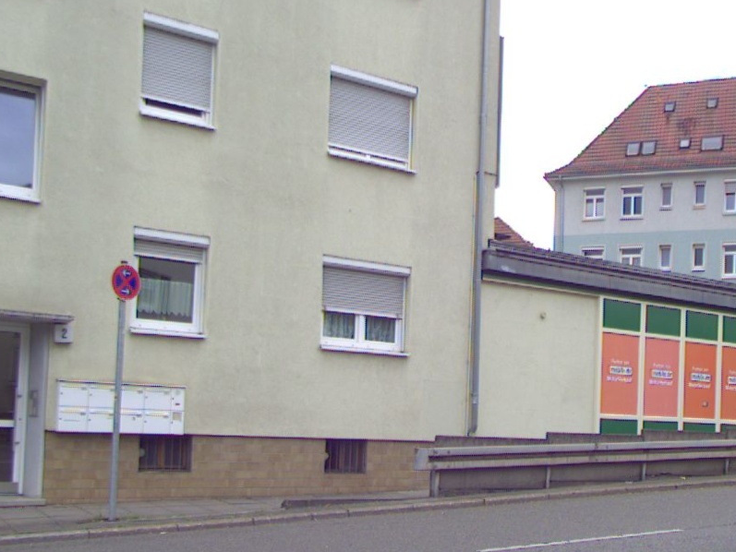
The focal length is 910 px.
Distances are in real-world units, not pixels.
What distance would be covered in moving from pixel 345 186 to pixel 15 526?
7280mm

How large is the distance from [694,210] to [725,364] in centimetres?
3385

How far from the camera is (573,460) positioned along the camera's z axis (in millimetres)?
14257

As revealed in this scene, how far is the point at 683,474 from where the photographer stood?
14864 millimetres

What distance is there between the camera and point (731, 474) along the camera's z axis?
50.5 ft

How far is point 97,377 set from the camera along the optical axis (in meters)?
12.2

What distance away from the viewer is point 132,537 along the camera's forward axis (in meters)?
9.28

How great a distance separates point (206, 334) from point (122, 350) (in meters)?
1.23

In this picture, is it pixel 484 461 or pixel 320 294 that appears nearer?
pixel 484 461

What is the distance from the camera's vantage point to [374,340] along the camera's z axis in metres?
14.8

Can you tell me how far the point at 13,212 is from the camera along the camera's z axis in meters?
12.0

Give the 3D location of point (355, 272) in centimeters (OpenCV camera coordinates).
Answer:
(-21, -3, 1470)

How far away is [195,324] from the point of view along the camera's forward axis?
13.2 m

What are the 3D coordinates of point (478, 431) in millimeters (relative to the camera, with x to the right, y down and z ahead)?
(1663, 2232, 13369)

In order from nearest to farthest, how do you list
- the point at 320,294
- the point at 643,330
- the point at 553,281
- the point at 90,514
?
the point at 90,514
the point at 320,294
the point at 553,281
the point at 643,330

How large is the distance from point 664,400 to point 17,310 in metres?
12.3

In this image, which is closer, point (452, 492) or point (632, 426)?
point (452, 492)

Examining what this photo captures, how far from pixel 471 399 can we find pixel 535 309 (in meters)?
2.17

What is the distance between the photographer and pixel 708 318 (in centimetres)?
1891

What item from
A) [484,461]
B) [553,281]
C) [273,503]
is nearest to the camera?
[273,503]

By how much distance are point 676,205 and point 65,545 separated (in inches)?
1868

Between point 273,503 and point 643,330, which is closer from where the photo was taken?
point 273,503

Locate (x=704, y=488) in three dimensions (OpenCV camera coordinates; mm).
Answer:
(5157, 3114, 13511)
